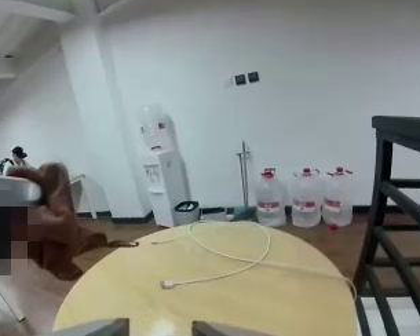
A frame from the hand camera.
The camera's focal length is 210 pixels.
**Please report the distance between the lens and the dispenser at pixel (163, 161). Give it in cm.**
197.9 cm

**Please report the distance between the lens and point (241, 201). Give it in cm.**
217.2 cm

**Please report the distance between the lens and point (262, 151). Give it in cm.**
202.4 cm

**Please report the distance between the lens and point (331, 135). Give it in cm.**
183.0 cm

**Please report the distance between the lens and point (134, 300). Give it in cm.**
32.8 cm

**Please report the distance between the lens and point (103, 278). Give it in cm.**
40.1 cm

